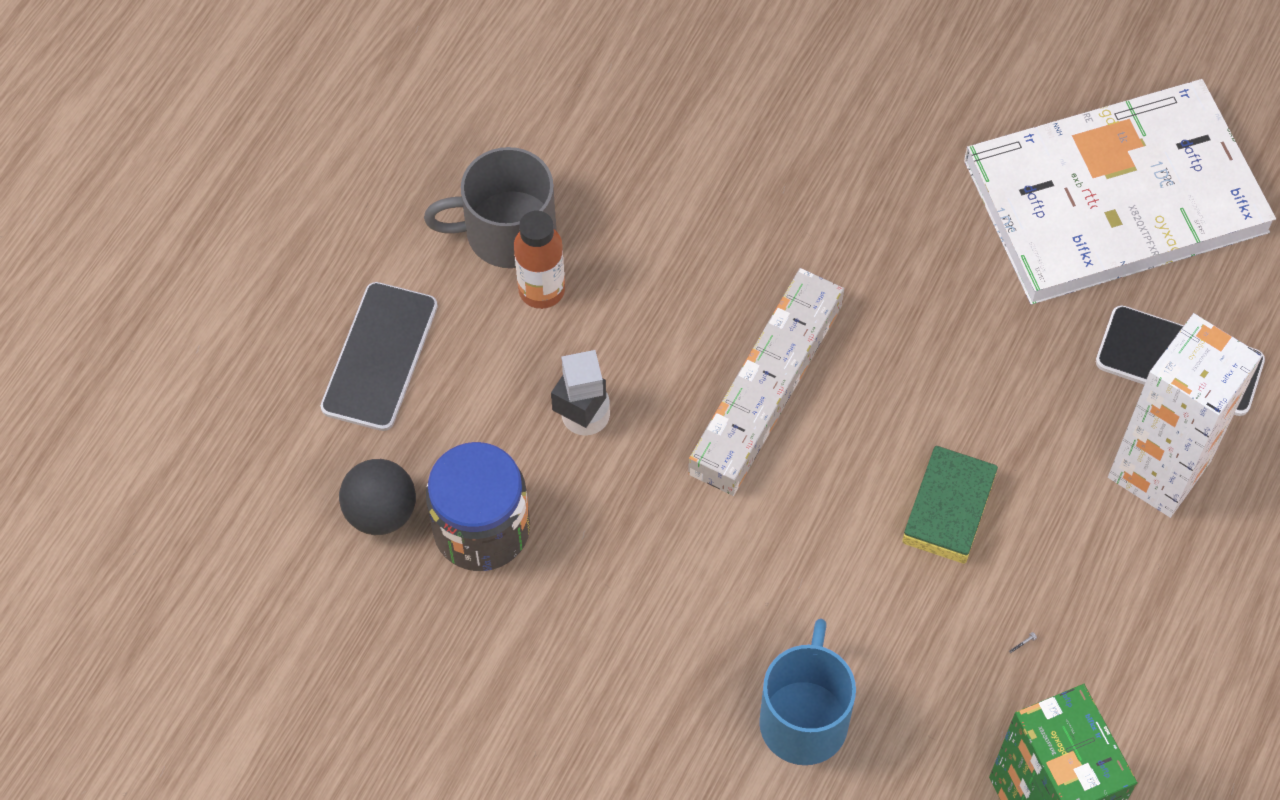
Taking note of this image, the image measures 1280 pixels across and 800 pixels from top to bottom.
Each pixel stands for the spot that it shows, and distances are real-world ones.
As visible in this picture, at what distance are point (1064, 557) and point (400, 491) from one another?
1.903 feet

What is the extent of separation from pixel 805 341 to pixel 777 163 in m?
0.214

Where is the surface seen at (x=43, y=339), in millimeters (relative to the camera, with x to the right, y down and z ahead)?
(-546, -55, 2192)

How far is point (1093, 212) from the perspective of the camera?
2217 mm

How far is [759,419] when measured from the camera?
6.928 feet

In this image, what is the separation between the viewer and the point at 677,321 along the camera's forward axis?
2.197 metres

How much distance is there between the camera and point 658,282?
2216mm

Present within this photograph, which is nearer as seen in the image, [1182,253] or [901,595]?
[901,595]

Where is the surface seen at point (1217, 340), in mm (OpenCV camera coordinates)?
(471, -49, 1953)

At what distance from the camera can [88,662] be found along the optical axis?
205.0 cm

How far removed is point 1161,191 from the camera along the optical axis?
2.227m

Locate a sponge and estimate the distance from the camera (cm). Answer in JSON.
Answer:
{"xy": [949, 504], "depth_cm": 208.5}

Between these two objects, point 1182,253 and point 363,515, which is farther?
point 1182,253

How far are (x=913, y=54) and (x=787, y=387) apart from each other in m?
0.406

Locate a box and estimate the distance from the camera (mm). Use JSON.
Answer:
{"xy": [765, 382], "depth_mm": 2128}

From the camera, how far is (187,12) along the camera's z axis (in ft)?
7.731

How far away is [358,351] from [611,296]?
0.780 feet

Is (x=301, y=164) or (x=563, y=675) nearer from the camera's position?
(x=563, y=675)

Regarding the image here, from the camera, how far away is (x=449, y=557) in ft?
6.809
